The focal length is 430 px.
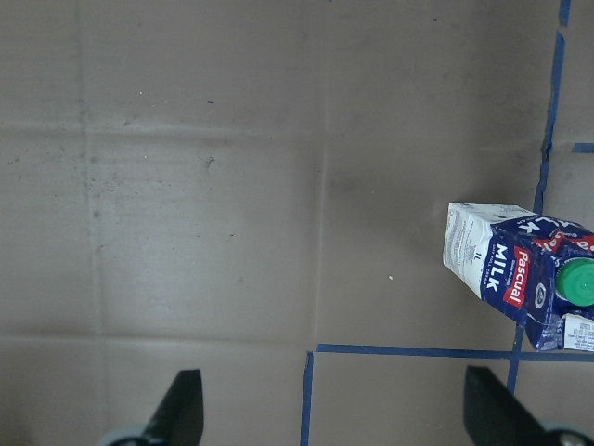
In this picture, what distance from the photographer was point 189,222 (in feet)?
1.552

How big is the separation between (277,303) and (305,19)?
305mm

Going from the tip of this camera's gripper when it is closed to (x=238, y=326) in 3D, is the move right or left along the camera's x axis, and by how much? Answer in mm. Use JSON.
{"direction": "left", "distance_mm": 84}

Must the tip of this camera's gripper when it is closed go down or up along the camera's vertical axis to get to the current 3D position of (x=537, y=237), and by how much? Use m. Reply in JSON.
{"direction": "up", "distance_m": 0.047}

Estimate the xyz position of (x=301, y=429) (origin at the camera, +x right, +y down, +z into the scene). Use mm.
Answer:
(-2, 255, 522)

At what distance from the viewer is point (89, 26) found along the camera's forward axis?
0.434 metres

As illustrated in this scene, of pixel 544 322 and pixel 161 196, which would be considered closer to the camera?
pixel 544 322

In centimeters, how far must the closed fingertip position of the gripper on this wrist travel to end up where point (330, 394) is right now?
38.3

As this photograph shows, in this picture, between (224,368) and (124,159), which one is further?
(224,368)

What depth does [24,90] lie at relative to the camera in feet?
1.466

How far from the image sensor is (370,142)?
1.491 ft

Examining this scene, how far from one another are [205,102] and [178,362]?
0.300 meters

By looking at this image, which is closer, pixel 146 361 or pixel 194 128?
pixel 194 128

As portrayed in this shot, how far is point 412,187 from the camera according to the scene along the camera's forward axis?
1.520 ft

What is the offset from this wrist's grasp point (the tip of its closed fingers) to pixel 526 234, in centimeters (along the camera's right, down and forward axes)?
(16.0, -4.9, 16.7)

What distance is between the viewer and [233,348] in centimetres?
50.2

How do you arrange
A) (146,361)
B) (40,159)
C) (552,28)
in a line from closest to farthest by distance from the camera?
(552,28)
(40,159)
(146,361)

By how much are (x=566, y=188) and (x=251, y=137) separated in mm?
344

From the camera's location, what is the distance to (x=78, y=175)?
0.464 metres

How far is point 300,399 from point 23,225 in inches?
14.69

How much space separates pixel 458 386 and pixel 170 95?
0.464 meters

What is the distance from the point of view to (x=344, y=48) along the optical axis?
1.433 feet

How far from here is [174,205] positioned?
47.0 centimetres

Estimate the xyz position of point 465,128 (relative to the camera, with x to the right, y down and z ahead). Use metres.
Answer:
(0.171, -0.096, 0.451)

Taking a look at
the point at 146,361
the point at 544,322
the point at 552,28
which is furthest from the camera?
the point at 146,361

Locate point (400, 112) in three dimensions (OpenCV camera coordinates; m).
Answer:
(0.102, -0.112, 0.449)

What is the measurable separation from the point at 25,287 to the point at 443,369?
0.493 m
